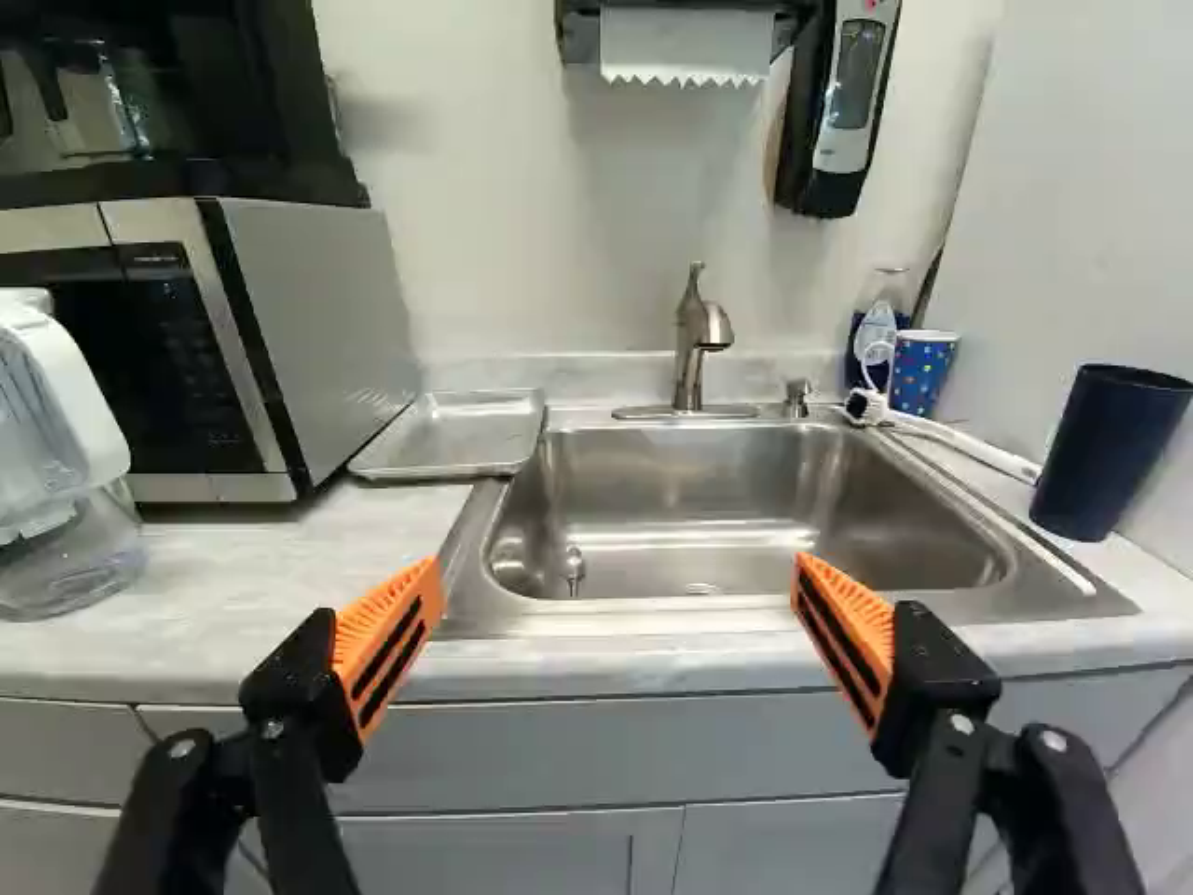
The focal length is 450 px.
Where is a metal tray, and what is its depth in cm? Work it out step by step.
Location: (453, 433)
Edge pixels: (376, 437), (538, 432)
Span in the image = √((538 - 376)² + (437 - 432)²) = 162 px
Actual span ≈ 23.7 cm
Distance from the camera = focal length · actual span / span in the image = 450 · 23.7 / 162 = 65.8 cm
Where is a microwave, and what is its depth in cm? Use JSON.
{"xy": [237, 327], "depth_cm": 39.8}
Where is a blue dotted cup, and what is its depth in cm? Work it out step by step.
Location: (925, 353)
Edge pixels: (909, 413), (929, 330)
Span in the image = √((929 - 909)² + (413 - 330)²) = 85 px
Actual span ≈ 13.2 cm
Distance from the camera = focal length · actual span / span in the image = 450 · 13.2 / 85 = 69.9 cm
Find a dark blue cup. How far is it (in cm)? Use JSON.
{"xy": [1124, 411], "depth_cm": 39.5}
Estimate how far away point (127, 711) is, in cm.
34.0
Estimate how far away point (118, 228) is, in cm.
35.7
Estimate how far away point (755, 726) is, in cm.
36.9
